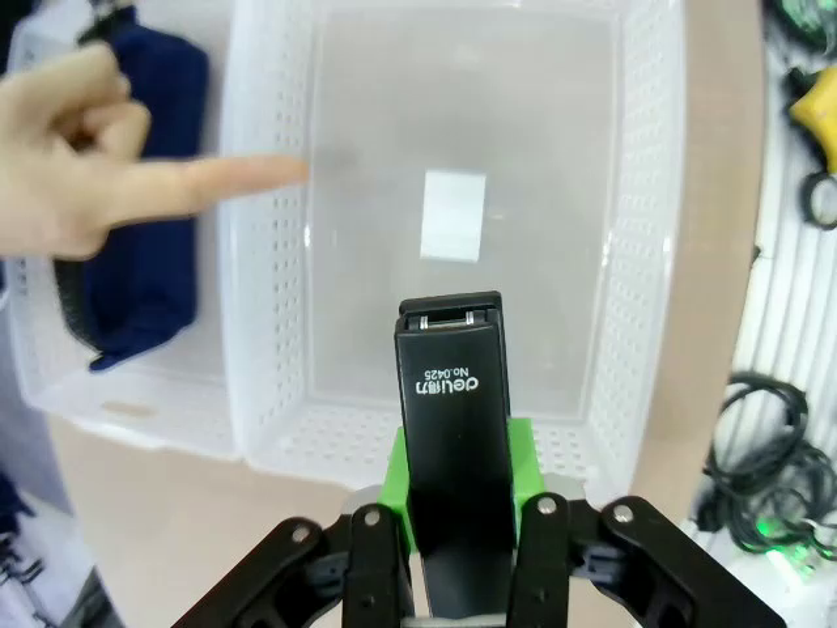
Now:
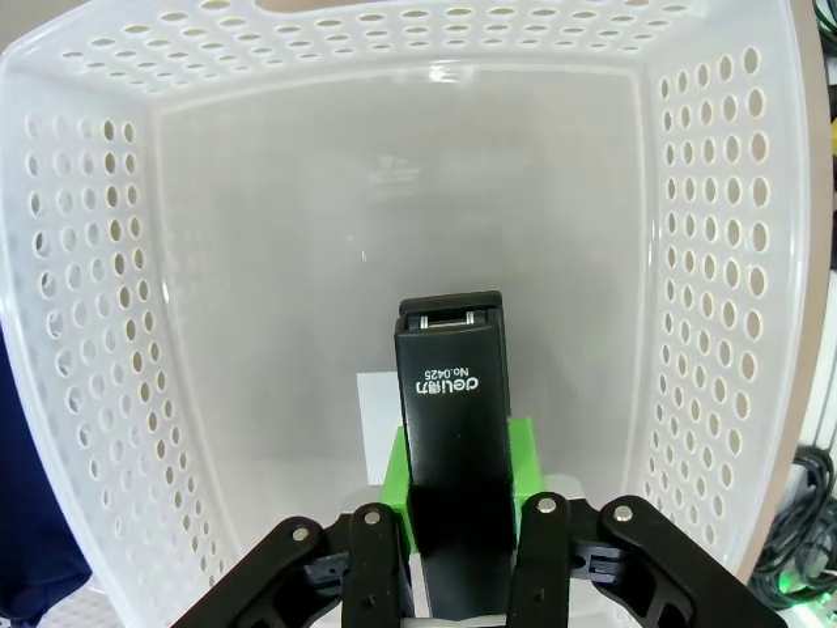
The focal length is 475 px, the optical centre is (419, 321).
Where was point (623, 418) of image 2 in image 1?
[596, 231]
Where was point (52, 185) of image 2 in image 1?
[269, 23]
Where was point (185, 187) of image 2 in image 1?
[333, 54]
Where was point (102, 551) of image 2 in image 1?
[235, 241]
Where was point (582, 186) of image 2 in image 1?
[572, 79]
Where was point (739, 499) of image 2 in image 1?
[661, 244]
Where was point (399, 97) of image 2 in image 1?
[469, 20]
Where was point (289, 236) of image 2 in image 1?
[396, 87]
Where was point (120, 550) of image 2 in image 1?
[245, 249]
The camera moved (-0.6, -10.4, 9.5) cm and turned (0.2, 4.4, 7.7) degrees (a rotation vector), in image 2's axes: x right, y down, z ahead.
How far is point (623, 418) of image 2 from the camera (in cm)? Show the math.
Match in image 1: (596, 231)
Lens distortion: too large to triangulate
Depth ~ 17.9 cm
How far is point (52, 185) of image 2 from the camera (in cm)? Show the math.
Match in image 1: (269, 23)
Lens distortion: too large to triangulate
Depth ~ 10.9 cm
